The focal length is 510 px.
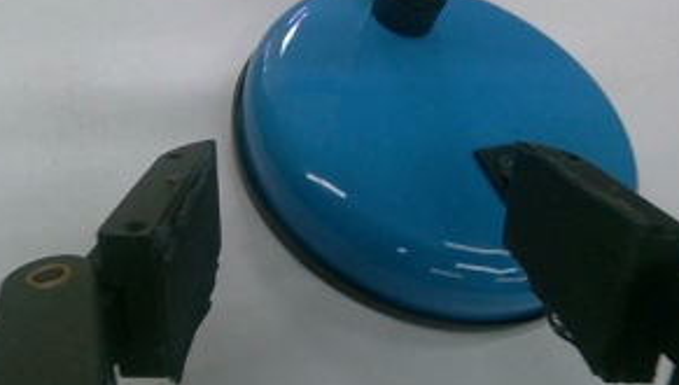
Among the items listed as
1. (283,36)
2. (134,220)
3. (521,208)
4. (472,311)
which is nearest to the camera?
(134,220)

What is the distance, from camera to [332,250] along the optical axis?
142 mm

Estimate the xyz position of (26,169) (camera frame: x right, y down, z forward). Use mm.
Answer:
(-92, -7, 143)

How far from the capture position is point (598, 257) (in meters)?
0.083

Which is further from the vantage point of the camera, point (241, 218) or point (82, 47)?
point (82, 47)

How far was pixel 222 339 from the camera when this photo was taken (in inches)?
5.14

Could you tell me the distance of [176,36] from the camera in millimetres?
189

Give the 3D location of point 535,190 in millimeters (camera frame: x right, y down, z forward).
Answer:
(38, -1, 102)

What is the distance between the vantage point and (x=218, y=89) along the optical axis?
0.588 ft

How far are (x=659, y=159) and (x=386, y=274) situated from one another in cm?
14.9

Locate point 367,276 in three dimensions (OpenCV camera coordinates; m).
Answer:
(0.007, 0.023, 0.141)

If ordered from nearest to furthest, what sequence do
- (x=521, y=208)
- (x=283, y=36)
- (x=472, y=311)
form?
(x=521, y=208), (x=472, y=311), (x=283, y=36)

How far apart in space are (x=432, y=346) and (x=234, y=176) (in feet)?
0.255

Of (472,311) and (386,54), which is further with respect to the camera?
(386,54)

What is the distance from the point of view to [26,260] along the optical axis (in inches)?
5.06

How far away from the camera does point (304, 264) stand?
0.148 meters

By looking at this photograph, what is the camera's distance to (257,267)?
0.474ft

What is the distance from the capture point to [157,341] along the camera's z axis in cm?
6.9

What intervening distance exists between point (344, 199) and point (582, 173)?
0.063m

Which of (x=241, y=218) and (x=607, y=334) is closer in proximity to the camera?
(x=607, y=334)

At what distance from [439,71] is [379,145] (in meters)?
0.043

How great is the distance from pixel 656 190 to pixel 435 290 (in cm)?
12.3
